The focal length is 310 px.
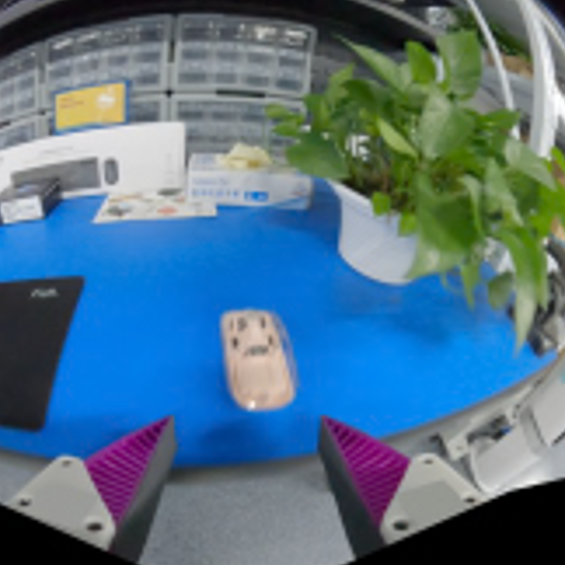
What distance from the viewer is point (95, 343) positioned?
0.25 meters

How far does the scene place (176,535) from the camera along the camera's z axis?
645mm

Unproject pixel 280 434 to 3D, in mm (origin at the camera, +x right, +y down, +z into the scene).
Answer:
(1, 115, 214)

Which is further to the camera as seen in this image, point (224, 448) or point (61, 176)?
point (61, 176)

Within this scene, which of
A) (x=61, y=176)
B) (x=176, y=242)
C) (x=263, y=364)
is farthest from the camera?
(x=61, y=176)

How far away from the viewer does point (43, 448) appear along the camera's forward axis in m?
0.15

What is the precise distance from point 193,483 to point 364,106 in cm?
36.7

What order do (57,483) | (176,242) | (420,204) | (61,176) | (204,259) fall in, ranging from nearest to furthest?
(57,483) → (420,204) → (204,259) → (176,242) → (61,176)

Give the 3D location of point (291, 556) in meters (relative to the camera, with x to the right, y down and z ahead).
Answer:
(0.067, 0.846, 0.656)

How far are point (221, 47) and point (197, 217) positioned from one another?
0.37 meters

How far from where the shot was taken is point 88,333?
0.25 metres

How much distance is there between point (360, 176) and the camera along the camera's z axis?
0.44 metres

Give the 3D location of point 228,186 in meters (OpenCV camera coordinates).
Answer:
(-0.090, -0.169, 0.510)

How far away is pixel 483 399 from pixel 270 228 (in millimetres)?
393

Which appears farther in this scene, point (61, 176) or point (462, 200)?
point (61, 176)

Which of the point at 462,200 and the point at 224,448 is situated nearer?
the point at 224,448

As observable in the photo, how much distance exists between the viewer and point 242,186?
51.4cm

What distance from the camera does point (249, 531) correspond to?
0.71 metres

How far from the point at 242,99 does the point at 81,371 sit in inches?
22.53

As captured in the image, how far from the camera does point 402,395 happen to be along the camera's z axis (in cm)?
26.0

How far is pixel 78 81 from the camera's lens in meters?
0.41

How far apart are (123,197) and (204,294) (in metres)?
0.34

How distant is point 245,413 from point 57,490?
0.17 metres
